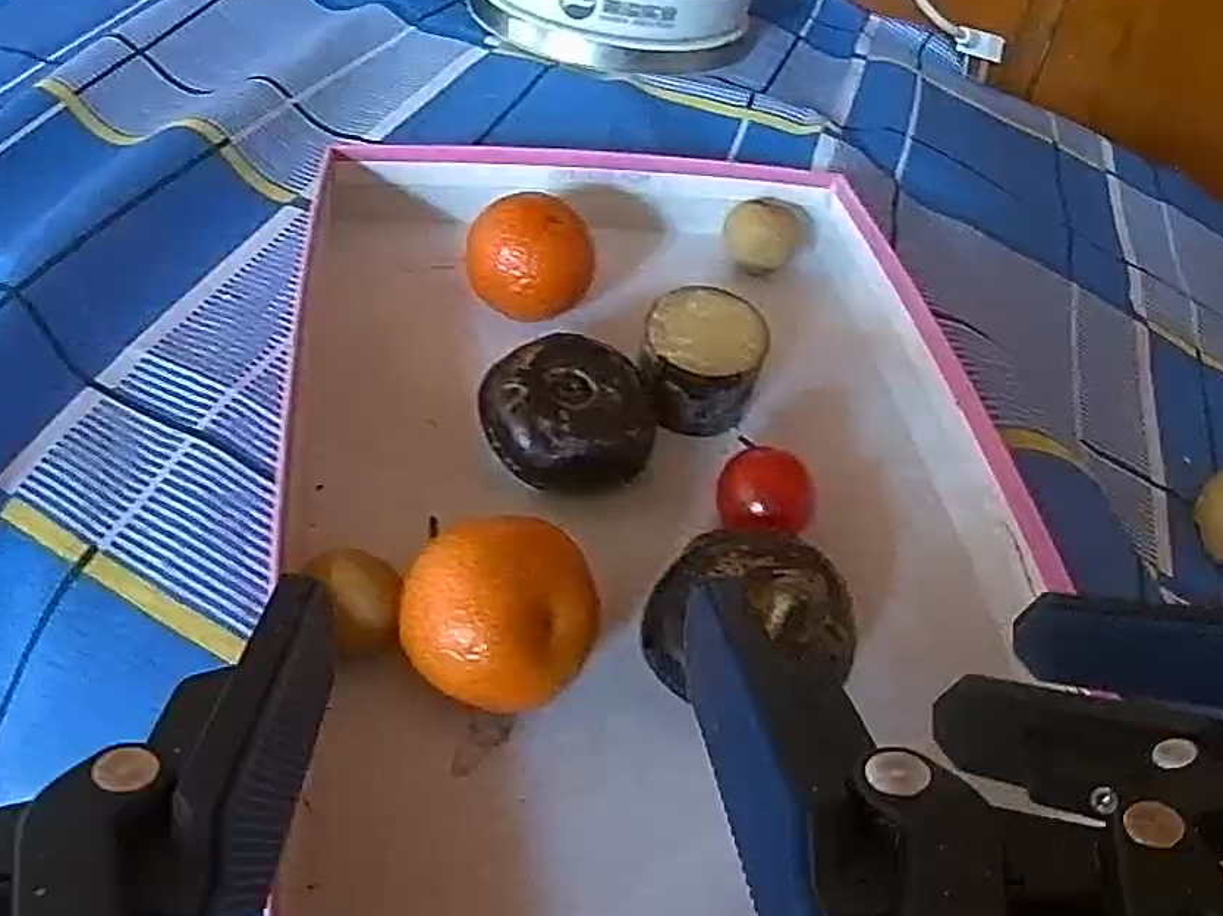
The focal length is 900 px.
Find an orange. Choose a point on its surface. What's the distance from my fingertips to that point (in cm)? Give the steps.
Where the fingertips would meet: at (504, 595), depth: about 13.1 cm
Orange: at (500, 610), depth: about 16.8 cm
Forward = object depth - fingertip depth = 16.8 - 13.1 = 3.7 cm
Right of the fingertips: about -0.1 cm
Down from the fingertips: about 1.3 cm
Distance = sqrt(forward^2 + right^2 + down^2) = sqrt(3.7^2 + (-0.1)^2 + 1.3^2) = 3.9 cm
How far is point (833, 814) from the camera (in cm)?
7.1
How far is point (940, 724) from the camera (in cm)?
13.3
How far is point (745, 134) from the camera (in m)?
0.381
